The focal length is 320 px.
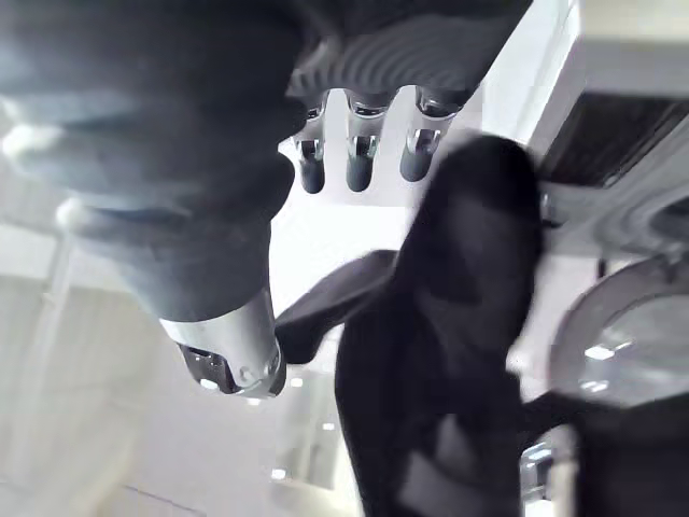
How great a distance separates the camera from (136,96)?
0.044m

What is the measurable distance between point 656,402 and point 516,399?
0.551ft

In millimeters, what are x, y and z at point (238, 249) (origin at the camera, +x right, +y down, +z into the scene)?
(-24, -5, 79)

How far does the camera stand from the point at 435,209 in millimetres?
178

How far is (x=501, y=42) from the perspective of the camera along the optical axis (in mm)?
71

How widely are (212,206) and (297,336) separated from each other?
4.44 inches

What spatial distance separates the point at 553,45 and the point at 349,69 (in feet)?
0.972

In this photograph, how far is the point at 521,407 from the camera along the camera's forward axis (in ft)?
0.533

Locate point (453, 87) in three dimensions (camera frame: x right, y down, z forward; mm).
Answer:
(31, -49, 87)

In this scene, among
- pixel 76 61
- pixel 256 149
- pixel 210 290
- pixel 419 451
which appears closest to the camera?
pixel 76 61

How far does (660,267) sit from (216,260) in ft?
2.216

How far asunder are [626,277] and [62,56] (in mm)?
703

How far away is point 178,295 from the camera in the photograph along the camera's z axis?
0.078m

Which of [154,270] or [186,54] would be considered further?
[154,270]

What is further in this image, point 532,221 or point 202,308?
point 532,221

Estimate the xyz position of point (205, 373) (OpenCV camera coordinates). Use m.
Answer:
(-0.042, 0.033, 0.105)

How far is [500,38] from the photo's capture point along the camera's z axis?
0.069 meters

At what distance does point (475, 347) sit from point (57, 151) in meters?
0.183

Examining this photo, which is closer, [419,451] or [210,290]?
[210,290]

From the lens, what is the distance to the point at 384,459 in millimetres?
163

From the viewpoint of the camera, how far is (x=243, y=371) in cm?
11.1

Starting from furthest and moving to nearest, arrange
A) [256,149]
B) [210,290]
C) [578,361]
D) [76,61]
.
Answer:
[578,361] → [210,290] → [256,149] → [76,61]

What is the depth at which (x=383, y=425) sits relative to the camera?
0.541 ft
